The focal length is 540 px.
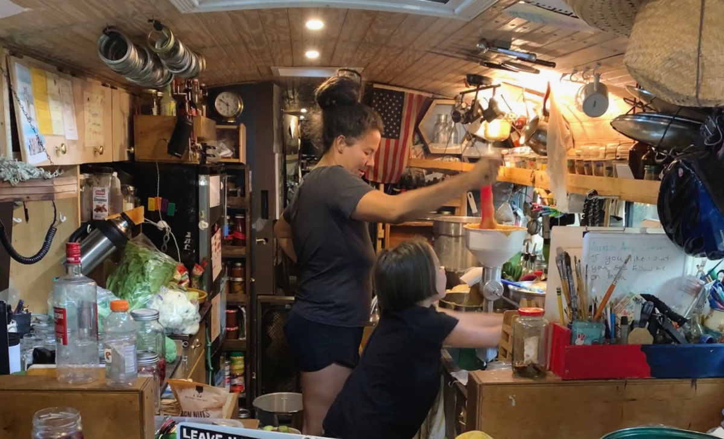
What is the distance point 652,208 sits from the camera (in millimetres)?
2381

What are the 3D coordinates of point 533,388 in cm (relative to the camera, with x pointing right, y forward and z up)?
(38, 119, -37)

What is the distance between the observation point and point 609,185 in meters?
1.95

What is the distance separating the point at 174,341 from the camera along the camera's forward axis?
2.26 metres

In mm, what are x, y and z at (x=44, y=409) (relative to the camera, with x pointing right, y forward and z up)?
(-634, 1079, -379)

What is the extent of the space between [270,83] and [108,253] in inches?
90.3

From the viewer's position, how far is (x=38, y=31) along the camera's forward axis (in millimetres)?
1638

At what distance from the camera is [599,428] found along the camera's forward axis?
1.21 metres

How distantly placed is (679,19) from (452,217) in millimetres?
2375

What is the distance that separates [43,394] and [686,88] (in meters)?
1.34

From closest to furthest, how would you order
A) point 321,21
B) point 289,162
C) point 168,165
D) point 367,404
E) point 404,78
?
point 367,404 < point 321,21 < point 168,165 < point 404,78 < point 289,162

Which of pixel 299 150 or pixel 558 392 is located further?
pixel 299 150

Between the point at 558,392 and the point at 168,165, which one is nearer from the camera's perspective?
the point at 558,392

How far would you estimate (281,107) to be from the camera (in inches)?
178

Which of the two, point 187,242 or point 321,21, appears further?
point 187,242

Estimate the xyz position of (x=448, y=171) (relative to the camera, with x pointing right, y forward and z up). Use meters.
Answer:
(0.72, 4.47, 0.40)

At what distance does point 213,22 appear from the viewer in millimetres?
2082

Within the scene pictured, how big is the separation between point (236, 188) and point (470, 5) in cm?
248

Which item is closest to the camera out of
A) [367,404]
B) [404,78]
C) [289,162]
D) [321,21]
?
[367,404]

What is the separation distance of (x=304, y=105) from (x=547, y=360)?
3.85 meters

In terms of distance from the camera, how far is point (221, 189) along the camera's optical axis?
3.32m

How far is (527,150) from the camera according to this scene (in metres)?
3.09

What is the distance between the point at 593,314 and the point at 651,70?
582 mm
